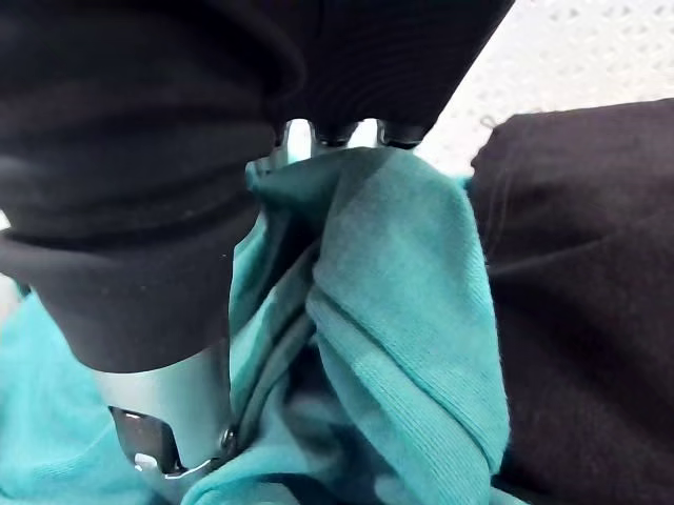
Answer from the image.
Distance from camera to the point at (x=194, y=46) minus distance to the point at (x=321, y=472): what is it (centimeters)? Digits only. -3.6
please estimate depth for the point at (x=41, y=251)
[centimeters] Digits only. 4.4
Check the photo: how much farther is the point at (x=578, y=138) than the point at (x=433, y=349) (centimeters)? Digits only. 6.9
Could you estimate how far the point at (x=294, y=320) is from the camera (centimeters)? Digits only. 9.1
